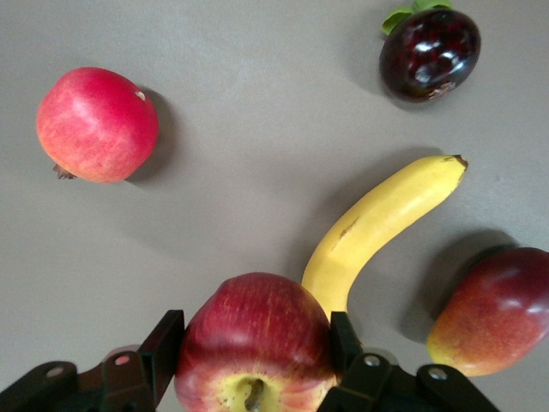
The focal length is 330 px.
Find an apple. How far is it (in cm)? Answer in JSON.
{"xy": [255, 342], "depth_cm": 12.6}
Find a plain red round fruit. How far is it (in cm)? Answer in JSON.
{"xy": [97, 124], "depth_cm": 20.9}
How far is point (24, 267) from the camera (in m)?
0.315
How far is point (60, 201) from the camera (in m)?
0.298
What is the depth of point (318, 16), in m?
0.249
